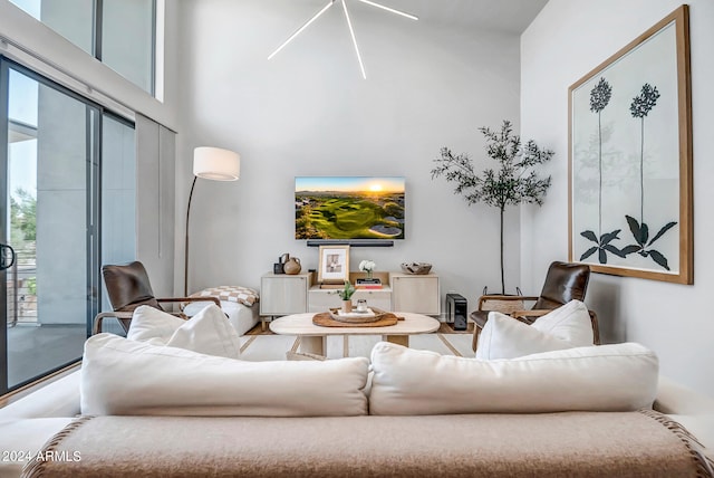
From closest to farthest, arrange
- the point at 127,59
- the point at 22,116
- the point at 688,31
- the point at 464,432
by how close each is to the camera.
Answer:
the point at 464,432 → the point at 688,31 → the point at 22,116 → the point at 127,59

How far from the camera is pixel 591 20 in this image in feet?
10.7

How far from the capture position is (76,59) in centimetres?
299

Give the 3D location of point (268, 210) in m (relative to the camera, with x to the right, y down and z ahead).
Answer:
(-1.09, -0.35, 4.64)

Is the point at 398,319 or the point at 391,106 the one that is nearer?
the point at 398,319

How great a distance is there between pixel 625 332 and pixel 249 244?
12.6 ft

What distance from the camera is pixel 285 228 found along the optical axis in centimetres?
464

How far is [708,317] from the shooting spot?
2168mm

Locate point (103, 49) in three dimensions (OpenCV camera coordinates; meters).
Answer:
(-2.30, -1.71, 3.42)

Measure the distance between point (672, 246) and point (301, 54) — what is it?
415cm

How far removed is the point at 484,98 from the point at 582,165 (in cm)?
172

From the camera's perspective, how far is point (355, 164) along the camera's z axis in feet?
15.2

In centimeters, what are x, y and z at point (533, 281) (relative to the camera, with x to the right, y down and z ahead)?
(204, 50, 436)

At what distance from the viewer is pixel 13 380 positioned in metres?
2.64

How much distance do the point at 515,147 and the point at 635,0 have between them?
5.26 ft

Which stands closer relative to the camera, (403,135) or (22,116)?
(22,116)

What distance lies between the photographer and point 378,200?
4.58 m

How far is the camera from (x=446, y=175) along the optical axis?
182 inches

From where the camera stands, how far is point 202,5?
15.1 ft

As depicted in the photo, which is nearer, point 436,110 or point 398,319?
point 398,319

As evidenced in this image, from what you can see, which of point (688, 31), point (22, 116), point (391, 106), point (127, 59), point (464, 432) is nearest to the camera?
point (464, 432)

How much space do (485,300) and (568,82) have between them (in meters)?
2.24

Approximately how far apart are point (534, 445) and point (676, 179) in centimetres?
242
